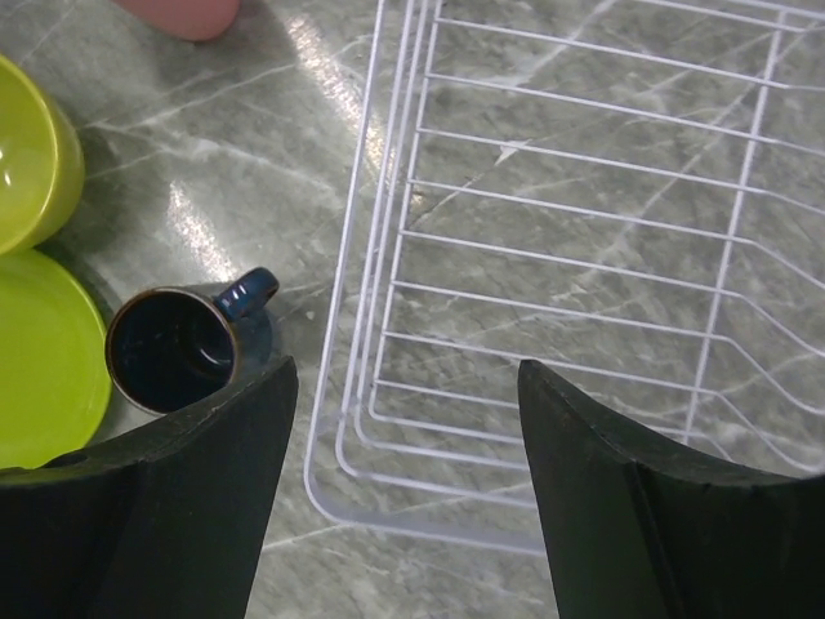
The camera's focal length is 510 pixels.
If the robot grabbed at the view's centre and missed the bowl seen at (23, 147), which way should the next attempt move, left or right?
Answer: left
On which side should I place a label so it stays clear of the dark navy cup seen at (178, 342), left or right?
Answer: right
